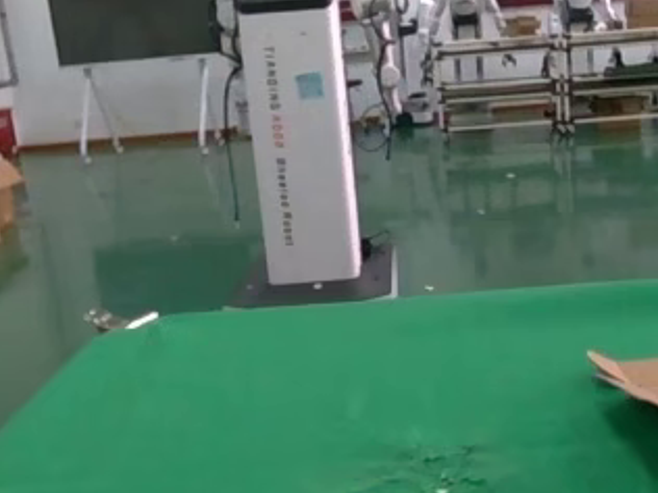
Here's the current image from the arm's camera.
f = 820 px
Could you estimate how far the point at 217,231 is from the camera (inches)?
170.2
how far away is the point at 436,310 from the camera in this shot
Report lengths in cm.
84.1
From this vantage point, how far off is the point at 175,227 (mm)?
4471
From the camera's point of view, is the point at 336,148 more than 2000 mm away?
Yes.
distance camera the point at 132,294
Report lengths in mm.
3590
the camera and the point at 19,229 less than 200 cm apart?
No.
